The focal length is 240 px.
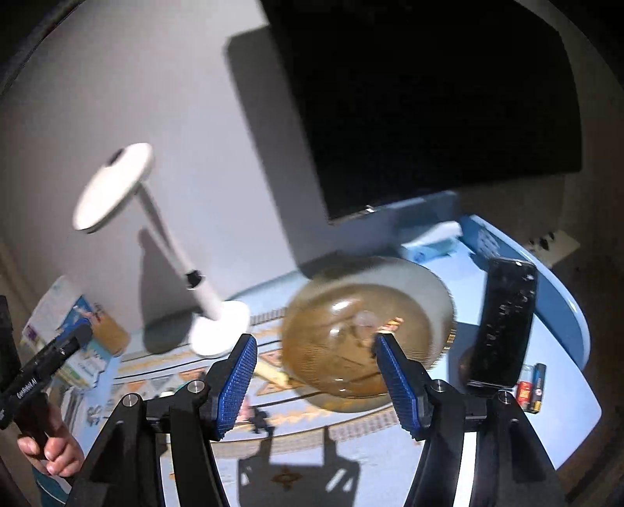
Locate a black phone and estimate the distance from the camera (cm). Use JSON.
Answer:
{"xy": [503, 323], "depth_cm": 22.7}

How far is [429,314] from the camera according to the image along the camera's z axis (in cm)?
38.6

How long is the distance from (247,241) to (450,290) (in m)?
0.44

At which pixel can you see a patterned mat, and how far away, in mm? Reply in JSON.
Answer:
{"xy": [313, 424], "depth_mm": 305}

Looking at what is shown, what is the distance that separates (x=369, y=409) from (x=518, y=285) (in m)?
0.26

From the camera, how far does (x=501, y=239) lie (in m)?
0.37

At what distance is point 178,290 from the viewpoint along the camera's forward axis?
550mm

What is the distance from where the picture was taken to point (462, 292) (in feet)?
1.34

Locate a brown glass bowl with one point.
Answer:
(350,351)

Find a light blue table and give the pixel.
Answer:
(561, 394)

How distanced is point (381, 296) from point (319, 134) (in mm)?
306

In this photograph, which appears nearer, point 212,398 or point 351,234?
point 212,398

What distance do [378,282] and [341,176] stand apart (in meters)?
0.21

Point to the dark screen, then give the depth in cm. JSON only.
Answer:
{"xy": [428, 97], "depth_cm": 27.6}

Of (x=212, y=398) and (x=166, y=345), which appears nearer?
(x=212, y=398)

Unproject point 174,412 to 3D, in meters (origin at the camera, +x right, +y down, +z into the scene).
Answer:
(-0.047, 0.045, 0.061)

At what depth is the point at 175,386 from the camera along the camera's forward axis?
41.5cm

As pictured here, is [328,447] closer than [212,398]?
No

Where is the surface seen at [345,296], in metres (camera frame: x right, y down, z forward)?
(0.061, 0.039, 0.462)

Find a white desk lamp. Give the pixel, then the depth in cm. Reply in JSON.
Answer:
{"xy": [217, 327], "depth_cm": 49.9}

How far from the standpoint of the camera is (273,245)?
1.721 feet

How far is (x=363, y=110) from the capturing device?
0.950ft

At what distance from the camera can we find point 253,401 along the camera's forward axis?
0.36 metres
